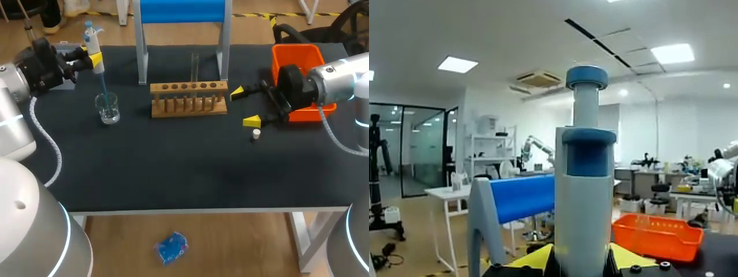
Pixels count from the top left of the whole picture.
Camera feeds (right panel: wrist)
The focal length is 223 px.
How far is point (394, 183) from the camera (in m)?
3.986
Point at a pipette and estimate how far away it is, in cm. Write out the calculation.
Position in the image: (583, 237)
Edge pixels: (554, 232), (610, 237)
Span in pixels = sqrt((610 - 554)**2 + (237 - 232)**2) = 56 px
Physical span ~ 2.0 cm
Distance = focal length * physical span / span in pixels = 223 * 2.0 / 56 = 8.0 cm
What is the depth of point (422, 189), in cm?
460.8
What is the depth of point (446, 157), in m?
5.185
